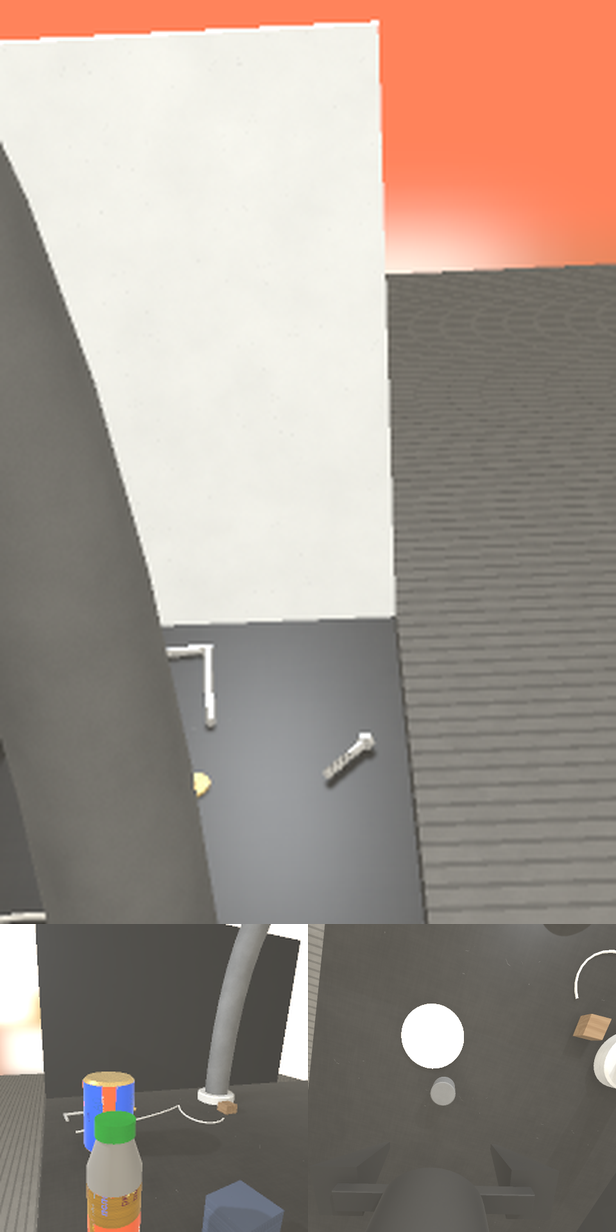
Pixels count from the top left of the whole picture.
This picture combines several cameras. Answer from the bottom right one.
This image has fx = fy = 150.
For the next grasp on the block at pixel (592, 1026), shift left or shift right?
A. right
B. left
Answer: A. right
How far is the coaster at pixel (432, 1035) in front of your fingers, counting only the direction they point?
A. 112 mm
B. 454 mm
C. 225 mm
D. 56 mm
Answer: A. 112 mm
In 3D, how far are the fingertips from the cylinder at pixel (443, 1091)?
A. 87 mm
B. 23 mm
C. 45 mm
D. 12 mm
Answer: A. 87 mm
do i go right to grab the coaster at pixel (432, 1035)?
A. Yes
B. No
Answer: B. No
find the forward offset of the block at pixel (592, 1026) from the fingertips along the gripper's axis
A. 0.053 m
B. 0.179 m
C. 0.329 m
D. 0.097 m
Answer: D. 0.097 m
